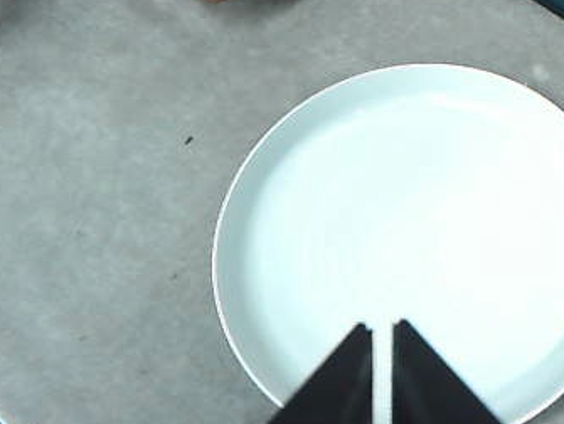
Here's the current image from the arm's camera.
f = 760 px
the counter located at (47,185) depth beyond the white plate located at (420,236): 76 millimetres
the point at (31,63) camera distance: 472 millimetres
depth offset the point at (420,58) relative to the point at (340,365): 293 millimetres
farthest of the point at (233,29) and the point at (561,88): the point at (233,29)
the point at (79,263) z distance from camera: 402 millimetres
